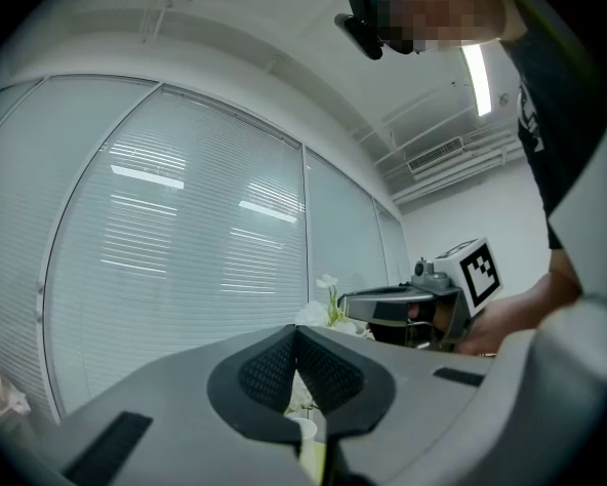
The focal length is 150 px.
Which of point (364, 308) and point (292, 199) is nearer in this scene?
point (364, 308)

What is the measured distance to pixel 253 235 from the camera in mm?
681

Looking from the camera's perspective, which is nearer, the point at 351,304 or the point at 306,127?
the point at 351,304

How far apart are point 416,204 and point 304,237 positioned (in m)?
2.734

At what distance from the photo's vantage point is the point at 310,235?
90.4 centimetres

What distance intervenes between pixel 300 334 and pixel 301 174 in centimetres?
108.6

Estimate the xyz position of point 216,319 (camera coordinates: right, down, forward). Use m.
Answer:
(-0.318, 0.283, 0.484)

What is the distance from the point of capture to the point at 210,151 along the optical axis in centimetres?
63.7

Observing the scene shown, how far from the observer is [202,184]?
0.576 m

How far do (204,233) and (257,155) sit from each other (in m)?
0.579

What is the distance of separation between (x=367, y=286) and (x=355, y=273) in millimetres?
199

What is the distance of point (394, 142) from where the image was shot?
2.013 m

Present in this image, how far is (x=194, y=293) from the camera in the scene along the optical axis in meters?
0.458

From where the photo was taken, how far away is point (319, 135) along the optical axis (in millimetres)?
1438

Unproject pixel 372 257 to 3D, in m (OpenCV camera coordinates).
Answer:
(0.641, 0.134, 1.369)

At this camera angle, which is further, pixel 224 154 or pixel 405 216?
pixel 405 216

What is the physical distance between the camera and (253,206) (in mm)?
721
